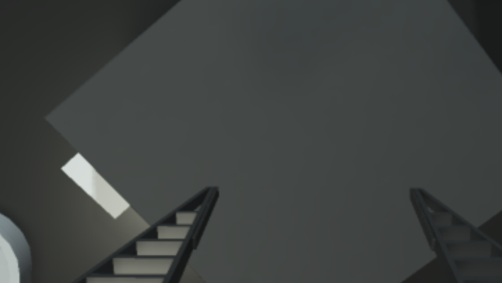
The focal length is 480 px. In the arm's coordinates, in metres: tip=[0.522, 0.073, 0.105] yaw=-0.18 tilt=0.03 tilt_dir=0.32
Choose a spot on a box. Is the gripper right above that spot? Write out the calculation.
Box: at (311, 110)
Going straight down, the gripper lands at: (311, 144)
Gap right in the picture ≈ 0.000 m
Gap up in the picture ≈ 0.017 m
Picture right, in the arm's axes = (cos(yaw), sin(yaw)) = (cos(-0.18), sin(-0.18)) = (0.984, -0.179)
Picture up, in the arm's axes = (-sin(yaw), cos(yaw)) = (0.179, 0.984)
Move = gap right * picture right + gap up * picture up = 0.000 * (0.984, -0.179) + 0.017 * (0.179, 0.984) = (0.003, 0.017) m
Target = tip + move = (0.522, 0.073) + (0.003, 0.017) = (0.525, 0.090) m
Distance to move = sqrt(0.003^2 + 0.017^2) = 0.017 m
Lined up (within 0.02 m)? 0.017 < 0.02, so yes
